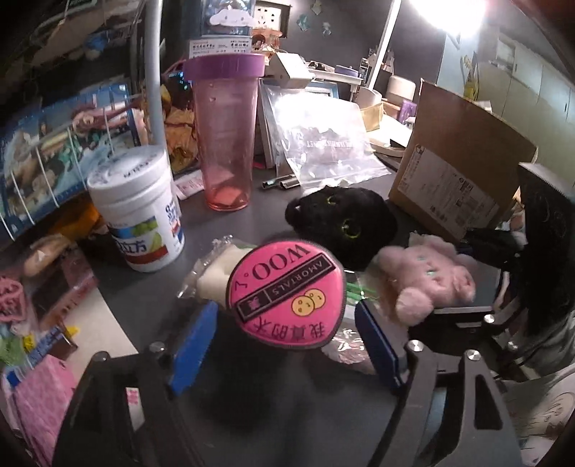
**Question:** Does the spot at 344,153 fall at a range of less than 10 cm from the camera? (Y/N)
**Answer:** N.

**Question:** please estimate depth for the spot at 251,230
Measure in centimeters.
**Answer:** Around 22.6 cm.

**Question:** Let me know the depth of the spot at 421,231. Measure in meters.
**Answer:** Around 0.254 m.

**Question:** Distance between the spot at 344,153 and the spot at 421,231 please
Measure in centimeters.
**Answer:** Around 17.3 cm.

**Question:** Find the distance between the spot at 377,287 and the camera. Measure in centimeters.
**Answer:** Around 16.9 cm.

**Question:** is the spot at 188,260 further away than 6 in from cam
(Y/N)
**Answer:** Y.

